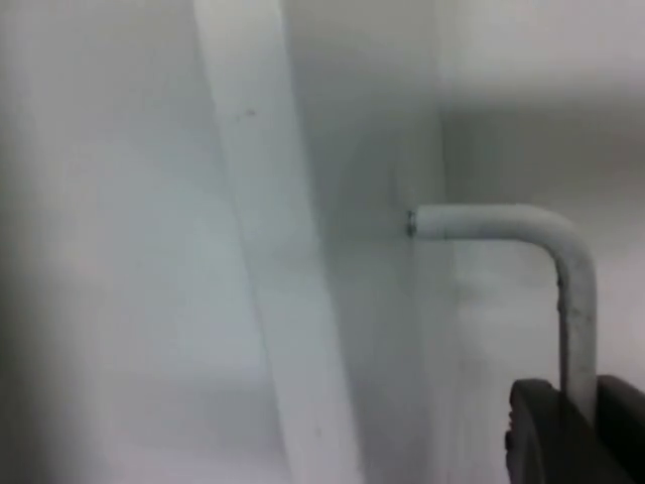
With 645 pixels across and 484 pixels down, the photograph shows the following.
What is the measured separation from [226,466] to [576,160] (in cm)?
14.6

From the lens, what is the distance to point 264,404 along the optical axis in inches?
7.55

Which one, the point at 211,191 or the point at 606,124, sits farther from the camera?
the point at 211,191

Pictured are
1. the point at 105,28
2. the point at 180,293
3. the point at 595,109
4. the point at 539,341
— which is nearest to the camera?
the point at 595,109

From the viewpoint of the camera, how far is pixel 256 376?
0.622 feet

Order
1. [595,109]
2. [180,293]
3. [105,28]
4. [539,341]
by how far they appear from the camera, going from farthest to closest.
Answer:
[180,293]
[105,28]
[539,341]
[595,109]

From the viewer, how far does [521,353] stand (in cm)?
15.3

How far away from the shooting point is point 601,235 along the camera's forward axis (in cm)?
13.7

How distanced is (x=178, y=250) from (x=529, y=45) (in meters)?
0.112

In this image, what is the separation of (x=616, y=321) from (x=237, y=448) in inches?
4.84

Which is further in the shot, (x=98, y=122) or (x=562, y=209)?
(x=98, y=122)

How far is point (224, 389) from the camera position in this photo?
0.647 feet

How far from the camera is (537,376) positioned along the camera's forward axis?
0.153m

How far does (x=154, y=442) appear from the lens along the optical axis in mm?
217

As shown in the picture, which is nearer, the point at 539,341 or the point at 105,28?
the point at 539,341

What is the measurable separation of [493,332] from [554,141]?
0.160 feet

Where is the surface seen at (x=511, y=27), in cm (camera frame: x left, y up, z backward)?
(-3.9, 4.7, -13.1)

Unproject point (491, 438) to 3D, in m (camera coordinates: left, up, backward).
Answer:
(-0.043, -0.049, -0.164)

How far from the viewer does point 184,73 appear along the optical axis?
0.166m

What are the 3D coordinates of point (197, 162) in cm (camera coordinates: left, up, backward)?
(3.6, 2.5, -17.4)

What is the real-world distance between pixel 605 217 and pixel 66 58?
14.8cm

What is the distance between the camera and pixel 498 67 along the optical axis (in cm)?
13.4

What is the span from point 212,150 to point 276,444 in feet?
0.305
